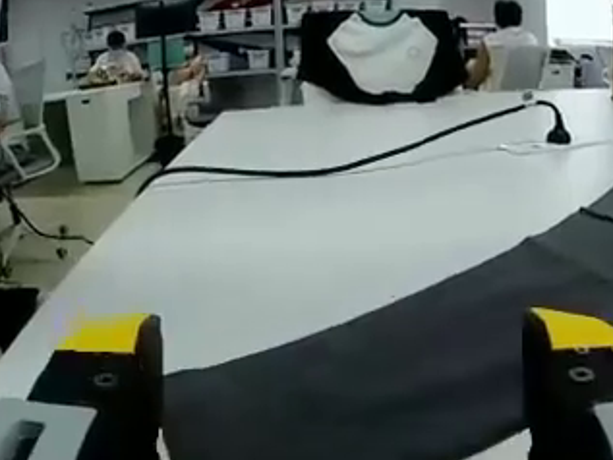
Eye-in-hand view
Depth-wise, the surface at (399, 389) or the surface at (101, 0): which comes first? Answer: The surface at (399, 389).
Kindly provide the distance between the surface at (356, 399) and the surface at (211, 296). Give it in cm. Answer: 11.6 cm.
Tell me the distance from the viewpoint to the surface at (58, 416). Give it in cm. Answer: 6.7 cm.
